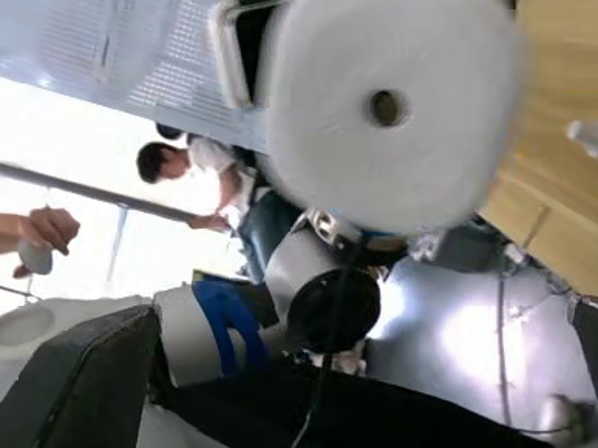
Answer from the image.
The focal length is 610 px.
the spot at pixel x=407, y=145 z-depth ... 13.7 cm.
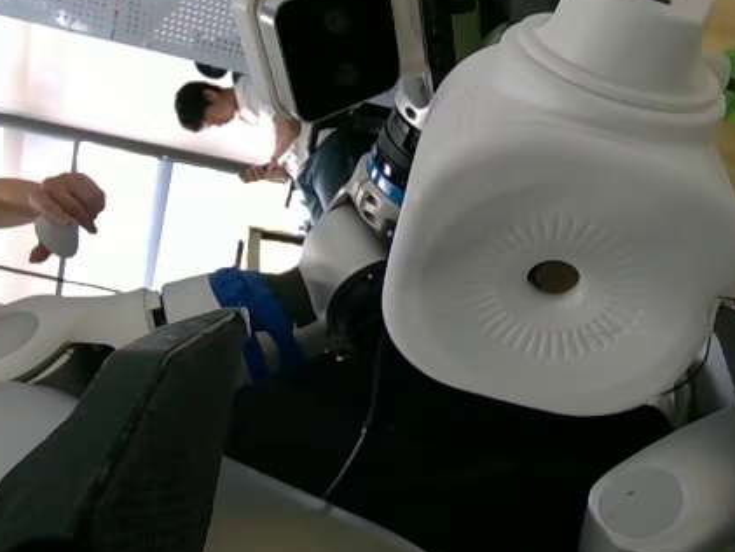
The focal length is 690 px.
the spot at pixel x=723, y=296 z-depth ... 10.3 cm.
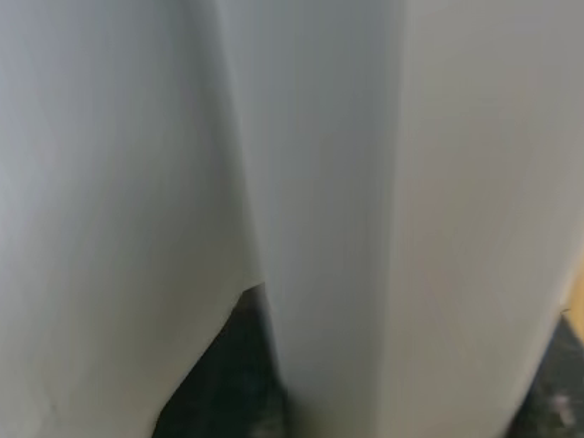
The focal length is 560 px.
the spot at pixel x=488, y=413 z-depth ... 6.2 cm.
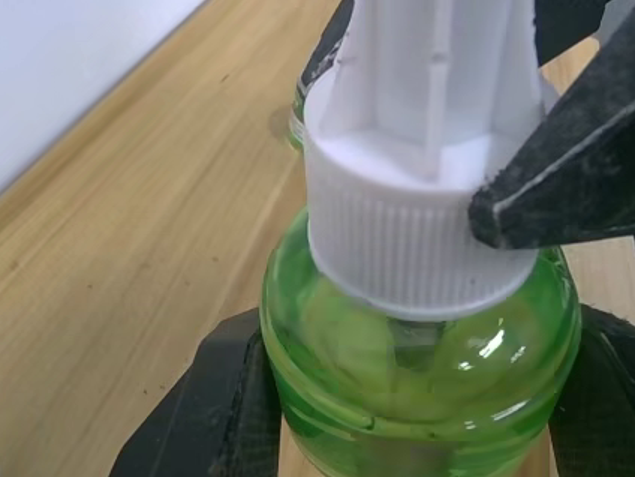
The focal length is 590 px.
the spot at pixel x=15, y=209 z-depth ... 24.2 cm.
